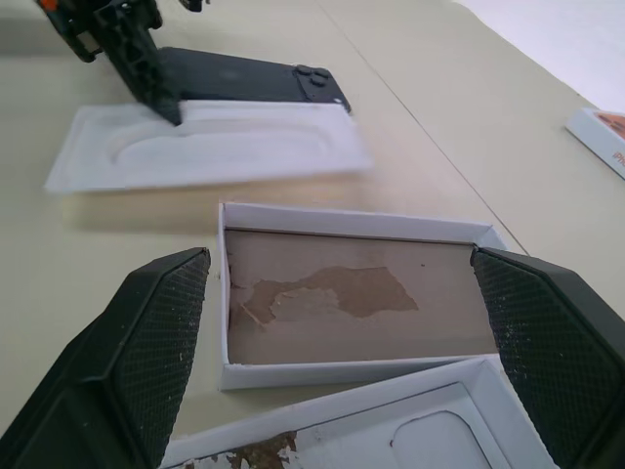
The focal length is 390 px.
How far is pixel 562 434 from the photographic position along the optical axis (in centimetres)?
6.7

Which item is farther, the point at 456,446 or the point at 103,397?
the point at 456,446

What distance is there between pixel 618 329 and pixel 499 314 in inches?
1.10

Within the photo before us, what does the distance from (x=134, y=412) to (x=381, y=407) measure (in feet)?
0.438

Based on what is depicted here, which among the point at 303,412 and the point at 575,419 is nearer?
the point at 575,419

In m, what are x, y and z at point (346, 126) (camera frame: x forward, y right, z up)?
(0.321, 0.032, 0.090)

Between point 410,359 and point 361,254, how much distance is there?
0.073 meters

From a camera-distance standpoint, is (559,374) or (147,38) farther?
(147,38)

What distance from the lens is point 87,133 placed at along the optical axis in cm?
23.7

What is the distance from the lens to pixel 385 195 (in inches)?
11.16

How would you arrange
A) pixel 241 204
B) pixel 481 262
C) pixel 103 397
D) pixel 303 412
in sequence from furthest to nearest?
pixel 241 204 → pixel 303 412 → pixel 481 262 → pixel 103 397

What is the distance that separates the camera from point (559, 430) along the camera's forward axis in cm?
6.7

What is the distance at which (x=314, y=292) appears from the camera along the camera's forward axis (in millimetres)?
208

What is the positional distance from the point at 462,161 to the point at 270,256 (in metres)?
0.227

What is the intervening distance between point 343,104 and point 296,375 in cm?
26.4

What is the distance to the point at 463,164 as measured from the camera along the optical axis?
1.144 ft

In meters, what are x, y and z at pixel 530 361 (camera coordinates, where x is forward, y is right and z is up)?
(0.076, 0.044, -0.025)

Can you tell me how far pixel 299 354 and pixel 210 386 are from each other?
0.042 meters

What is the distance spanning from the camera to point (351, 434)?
0.159 m

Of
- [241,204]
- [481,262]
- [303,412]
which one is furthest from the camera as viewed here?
[241,204]

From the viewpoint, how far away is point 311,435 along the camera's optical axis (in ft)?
0.508

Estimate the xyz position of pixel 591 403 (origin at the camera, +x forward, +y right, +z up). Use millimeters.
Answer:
(60, 45, -27)

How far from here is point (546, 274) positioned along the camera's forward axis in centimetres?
7.3
